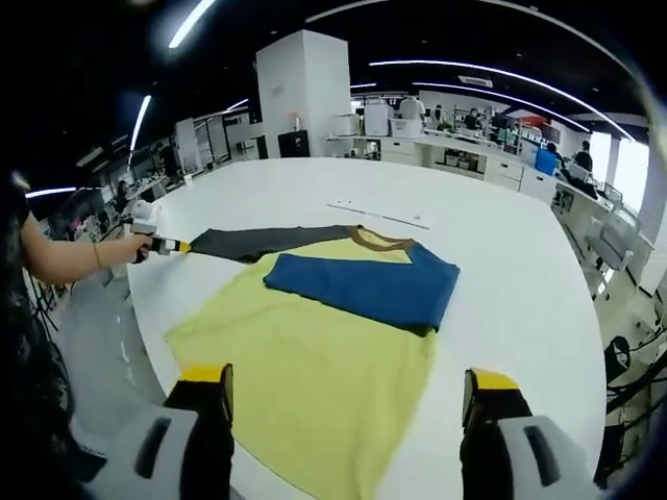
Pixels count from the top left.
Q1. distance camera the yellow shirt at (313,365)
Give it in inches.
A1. ~9.7 in

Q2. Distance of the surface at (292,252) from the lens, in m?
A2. ~0.425 m

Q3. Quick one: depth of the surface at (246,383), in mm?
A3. ~223 mm

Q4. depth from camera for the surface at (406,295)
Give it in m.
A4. ~0.318 m

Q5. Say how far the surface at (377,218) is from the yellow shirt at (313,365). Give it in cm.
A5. ~39.5 cm

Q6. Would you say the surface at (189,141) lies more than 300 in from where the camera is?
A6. no

